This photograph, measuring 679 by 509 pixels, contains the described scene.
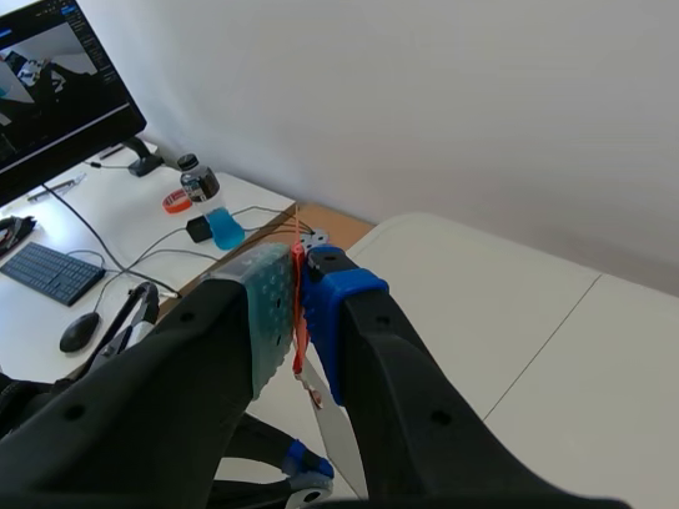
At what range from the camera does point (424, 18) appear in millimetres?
622

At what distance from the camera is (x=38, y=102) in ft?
3.910

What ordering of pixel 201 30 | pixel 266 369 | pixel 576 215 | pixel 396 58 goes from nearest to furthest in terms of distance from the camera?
pixel 266 369 < pixel 576 215 < pixel 396 58 < pixel 201 30

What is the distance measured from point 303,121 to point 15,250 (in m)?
0.989

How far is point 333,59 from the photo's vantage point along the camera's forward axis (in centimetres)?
79.6

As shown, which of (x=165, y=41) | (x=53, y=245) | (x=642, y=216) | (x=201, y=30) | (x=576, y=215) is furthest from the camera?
(x=53, y=245)

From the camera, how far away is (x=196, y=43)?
3.571ft

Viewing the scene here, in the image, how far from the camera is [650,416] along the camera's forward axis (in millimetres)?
378

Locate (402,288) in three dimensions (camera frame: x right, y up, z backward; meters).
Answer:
(0.072, -0.039, -0.555)

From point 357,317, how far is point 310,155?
38.19 inches

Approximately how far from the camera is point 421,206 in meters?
0.869

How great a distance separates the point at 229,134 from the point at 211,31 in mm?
288

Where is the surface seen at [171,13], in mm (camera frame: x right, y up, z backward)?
(-377, 543, -1089)

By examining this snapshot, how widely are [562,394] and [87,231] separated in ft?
4.269

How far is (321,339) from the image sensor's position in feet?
0.373

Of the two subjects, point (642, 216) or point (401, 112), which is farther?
point (401, 112)

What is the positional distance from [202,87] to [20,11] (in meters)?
0.434

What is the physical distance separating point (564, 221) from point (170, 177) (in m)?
1.162

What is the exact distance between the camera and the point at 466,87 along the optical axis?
2.107ft

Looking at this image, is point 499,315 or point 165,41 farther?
point 165,41

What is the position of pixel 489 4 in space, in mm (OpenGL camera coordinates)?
(172, 286, -548)

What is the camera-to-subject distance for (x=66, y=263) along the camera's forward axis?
122.7 centimetres

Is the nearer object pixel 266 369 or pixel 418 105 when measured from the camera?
pixel 266 369
